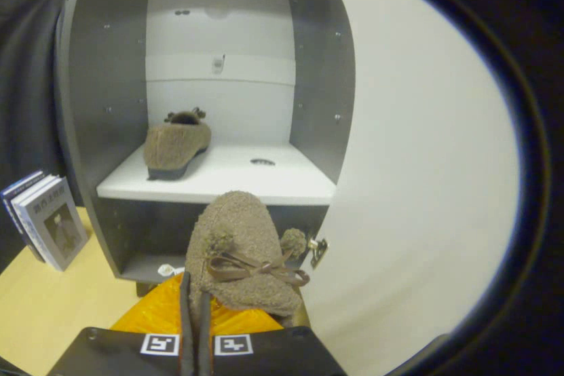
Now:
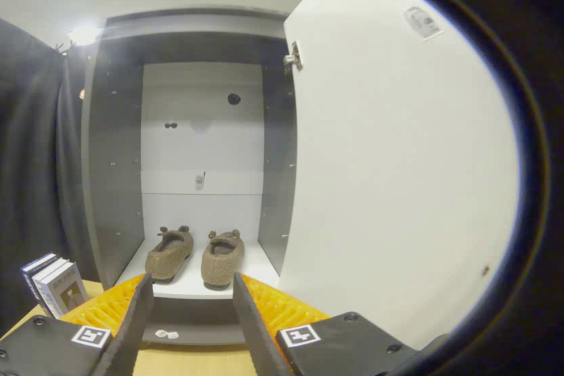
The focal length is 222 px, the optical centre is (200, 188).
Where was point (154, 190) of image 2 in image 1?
[161, 79]
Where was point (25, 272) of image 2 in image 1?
[4, 196]
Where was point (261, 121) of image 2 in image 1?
[288, 11]
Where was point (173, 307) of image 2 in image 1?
[183, 226]
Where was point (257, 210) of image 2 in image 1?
[289, 105]
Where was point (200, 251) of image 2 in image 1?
[219, 149]
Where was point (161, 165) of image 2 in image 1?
[170, 50]
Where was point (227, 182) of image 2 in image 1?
[252, 69]
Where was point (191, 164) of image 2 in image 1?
[206, 48]
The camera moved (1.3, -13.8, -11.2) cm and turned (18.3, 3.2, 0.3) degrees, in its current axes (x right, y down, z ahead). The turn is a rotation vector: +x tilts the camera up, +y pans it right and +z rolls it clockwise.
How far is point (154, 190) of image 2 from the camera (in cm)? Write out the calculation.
Match in image 1: (161, 79)
Lens distortion: too large to triangulate
Depth by eye ≈ 62.4 cm
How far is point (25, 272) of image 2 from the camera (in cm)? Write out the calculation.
Match in image 1: (4, 196)
Lens distortion: too large to triangulate
Depth by eye ≈ 43.7 cm
